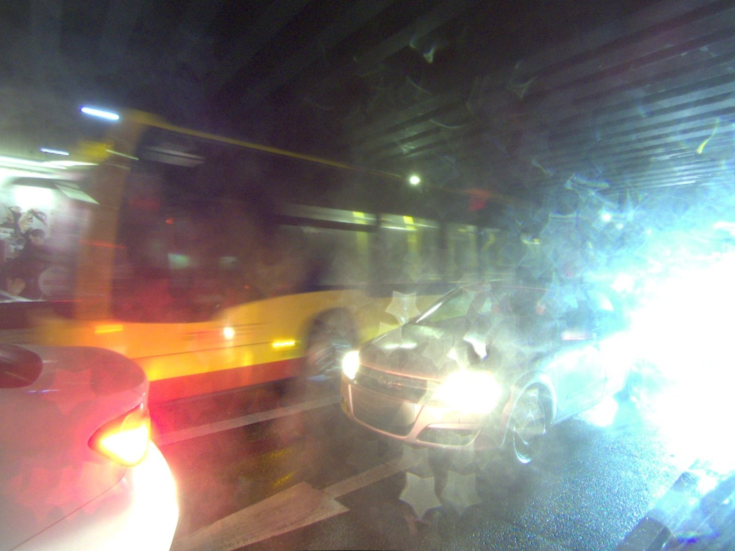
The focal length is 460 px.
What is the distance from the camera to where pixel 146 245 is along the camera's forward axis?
4.06 metres

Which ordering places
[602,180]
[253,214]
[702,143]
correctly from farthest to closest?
[602,180] > [702,143] > [253,214]

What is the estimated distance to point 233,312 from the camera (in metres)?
4.72

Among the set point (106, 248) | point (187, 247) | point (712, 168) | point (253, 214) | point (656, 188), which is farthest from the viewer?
point (656, 188)

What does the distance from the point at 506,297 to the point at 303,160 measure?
2.80m

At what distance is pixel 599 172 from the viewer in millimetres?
17989

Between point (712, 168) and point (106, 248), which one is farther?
point (712, 168)

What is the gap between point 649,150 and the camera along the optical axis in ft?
48.1

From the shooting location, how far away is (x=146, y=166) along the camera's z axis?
4088 millimetres

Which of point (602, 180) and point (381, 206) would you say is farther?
point (602, 180)

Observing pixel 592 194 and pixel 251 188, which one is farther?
pixel 592 194

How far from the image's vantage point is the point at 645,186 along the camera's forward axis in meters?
21.3

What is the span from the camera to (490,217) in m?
8.55

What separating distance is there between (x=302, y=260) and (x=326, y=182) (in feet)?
3.16

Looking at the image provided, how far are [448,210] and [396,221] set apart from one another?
99 centimetres

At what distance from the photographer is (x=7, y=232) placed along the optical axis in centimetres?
851

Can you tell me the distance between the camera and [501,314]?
5.47m

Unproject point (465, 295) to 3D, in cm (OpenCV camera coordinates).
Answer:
(106, 20, 502)

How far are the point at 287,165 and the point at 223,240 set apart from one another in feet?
4.04

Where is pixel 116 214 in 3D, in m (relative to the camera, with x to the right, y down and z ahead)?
(-2.19, -0.51, 3.88)

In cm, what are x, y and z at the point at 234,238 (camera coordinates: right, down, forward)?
(-145, -39, 488)

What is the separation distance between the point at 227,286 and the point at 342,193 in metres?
1.86

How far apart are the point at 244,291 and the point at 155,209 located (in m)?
1.26
